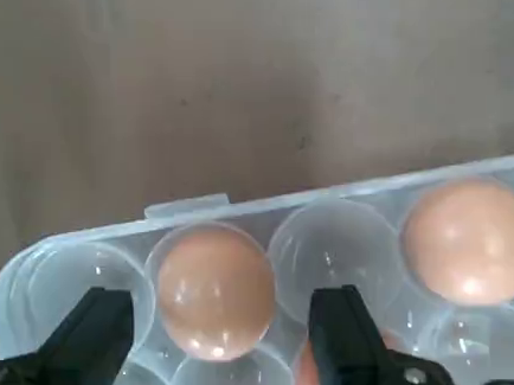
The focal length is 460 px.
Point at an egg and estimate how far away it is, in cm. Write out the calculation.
Pixel: (471, 239)
Edge pixels: (462, 181), (482, 304)
Apparent span = sqrt((482 - 462)^2 + (304 - 181)^2) = 125 px
Real span: about 3.9 cm
Distance from the camera = focal length * real span / apparent span = 460 * 3.9 / 125 = 14.4 cm
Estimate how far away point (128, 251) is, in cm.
17.3
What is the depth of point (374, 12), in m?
0.181
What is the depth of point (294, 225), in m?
0.168
